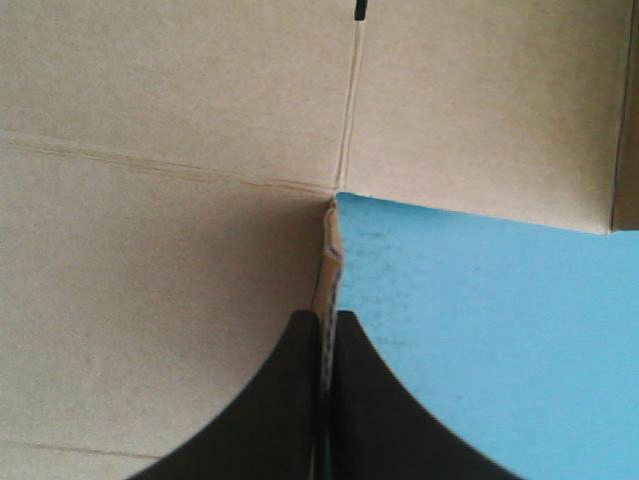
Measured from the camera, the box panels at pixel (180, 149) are 0.202 meters away.
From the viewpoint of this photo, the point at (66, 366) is 0.197 meters away.
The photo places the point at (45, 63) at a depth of 0.189 meters.
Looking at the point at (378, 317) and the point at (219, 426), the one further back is the point at (378, 317).
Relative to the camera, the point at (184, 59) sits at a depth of 0.201 meters.
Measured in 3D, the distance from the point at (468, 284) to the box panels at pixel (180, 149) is 0.148 meters.
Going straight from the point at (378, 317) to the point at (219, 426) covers 0.165 meters.
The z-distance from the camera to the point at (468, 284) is 0.240 meters.
